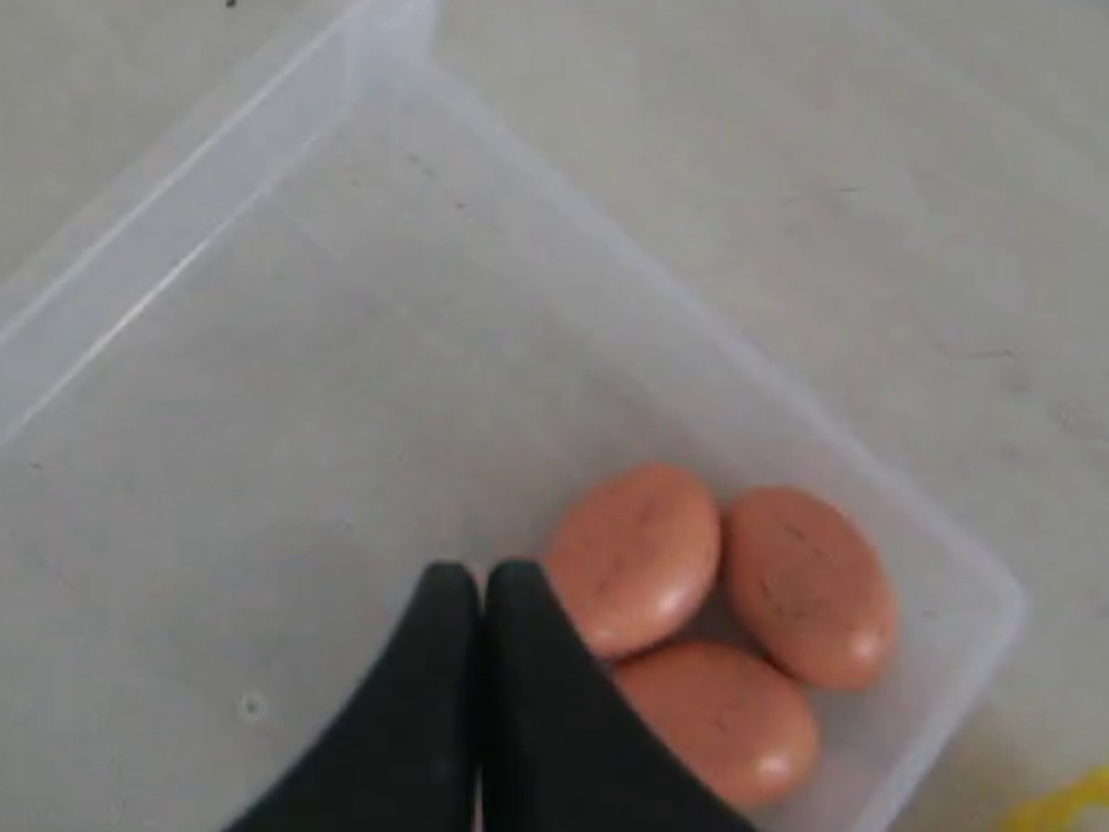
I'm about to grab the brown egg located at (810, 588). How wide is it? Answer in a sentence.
I'd put it at 40 mm.
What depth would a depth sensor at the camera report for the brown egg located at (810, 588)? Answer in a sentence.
I'd estimate 287 mm.
